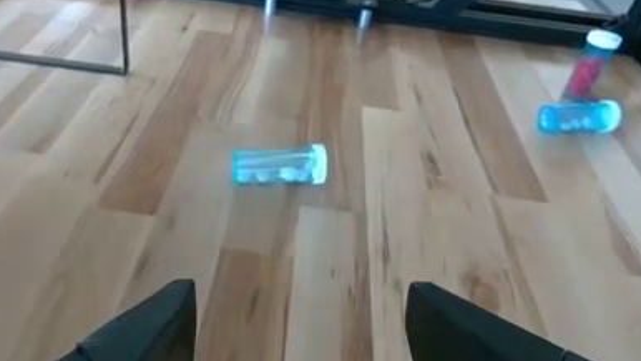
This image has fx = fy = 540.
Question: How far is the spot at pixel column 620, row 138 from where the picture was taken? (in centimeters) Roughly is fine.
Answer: 49 cm.

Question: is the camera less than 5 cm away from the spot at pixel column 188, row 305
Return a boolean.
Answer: False

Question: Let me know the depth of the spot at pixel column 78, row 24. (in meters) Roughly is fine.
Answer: 0.53 m.

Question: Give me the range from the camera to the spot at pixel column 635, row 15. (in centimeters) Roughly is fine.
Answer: 64 cm.

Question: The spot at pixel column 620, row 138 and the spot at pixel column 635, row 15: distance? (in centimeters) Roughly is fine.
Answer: 22 cm.

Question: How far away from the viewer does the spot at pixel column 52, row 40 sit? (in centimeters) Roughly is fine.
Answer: 49 cm.

